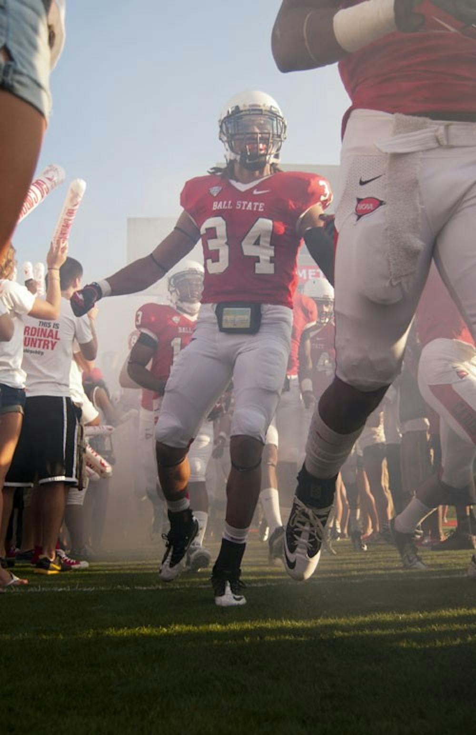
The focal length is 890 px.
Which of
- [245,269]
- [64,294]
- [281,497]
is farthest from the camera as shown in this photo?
[281,497]

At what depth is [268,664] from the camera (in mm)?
2227

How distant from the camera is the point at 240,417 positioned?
3.78 metres

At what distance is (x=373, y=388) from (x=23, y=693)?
1.39m

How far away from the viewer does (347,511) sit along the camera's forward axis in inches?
428

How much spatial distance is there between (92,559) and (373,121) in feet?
15.4

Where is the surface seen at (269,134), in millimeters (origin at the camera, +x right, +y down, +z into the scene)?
(167, -1233, 4719)

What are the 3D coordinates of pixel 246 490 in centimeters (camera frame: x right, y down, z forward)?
(3, 51, 372)

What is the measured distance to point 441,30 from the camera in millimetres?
2633

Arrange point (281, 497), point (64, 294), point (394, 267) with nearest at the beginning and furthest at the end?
point (394, 267)
point (64, 294)
point (281, 497)

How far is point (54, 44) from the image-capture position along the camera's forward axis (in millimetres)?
1692

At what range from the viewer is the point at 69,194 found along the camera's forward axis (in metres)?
6.40

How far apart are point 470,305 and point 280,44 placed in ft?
3.45

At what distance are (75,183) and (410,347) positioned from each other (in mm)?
2792

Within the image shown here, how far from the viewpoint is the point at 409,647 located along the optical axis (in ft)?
7.92

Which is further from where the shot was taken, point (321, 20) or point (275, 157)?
point (275, 157)

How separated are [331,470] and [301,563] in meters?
0.36

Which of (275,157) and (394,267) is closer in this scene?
(394,267)

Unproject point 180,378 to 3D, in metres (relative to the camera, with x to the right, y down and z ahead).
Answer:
(-0.26, 0.05, 4.05)

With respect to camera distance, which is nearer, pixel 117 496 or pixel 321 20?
pixel 321 20

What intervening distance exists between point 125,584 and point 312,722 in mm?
2704

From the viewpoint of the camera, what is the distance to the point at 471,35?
2.64 metres

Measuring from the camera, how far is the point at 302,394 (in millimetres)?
8000
